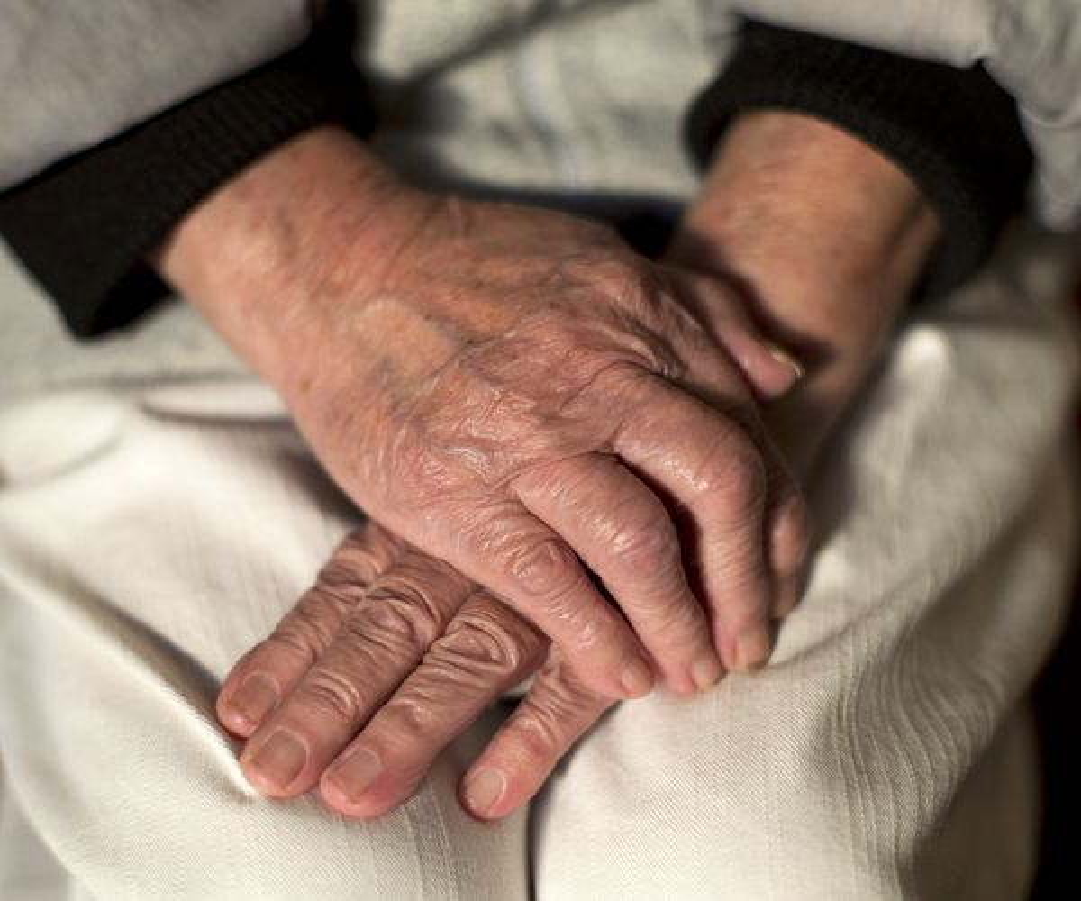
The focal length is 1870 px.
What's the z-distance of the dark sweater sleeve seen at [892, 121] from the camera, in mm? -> 435 millimeters
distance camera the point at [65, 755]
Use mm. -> 402 millimeters
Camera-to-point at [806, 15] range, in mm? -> 436 millimeters
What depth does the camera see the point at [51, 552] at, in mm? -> 428 millimeters
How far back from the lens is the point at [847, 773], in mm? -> 389 millimeters
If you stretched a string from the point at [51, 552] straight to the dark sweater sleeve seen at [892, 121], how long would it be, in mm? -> 218 millimeters
